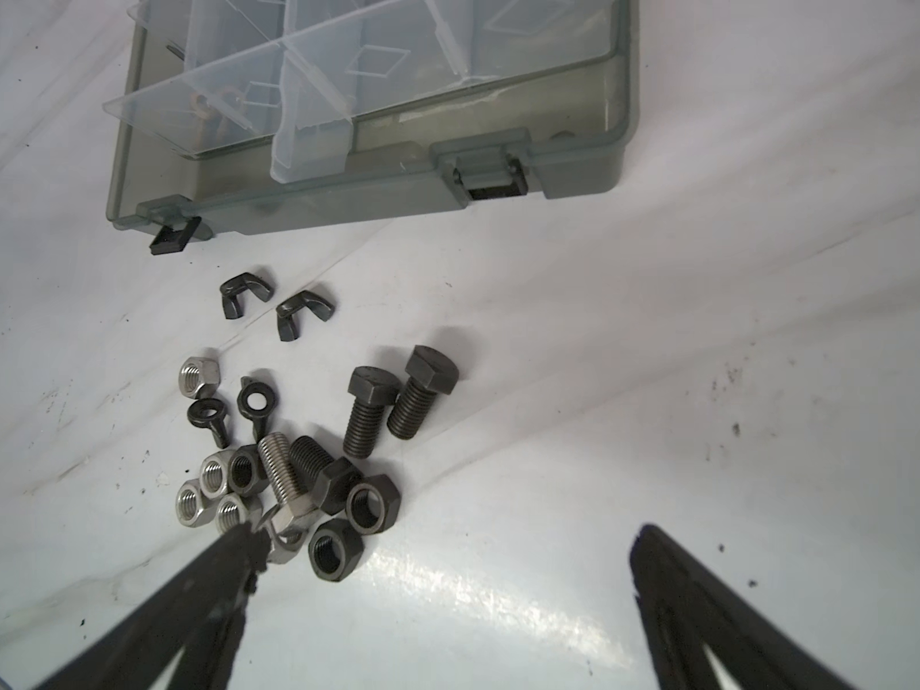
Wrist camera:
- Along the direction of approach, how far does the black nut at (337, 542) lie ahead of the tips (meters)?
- 0.063 m more.
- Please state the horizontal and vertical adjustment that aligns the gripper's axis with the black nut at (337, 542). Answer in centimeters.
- You'd move 4.9 cm to the left and 8.5 cm down.
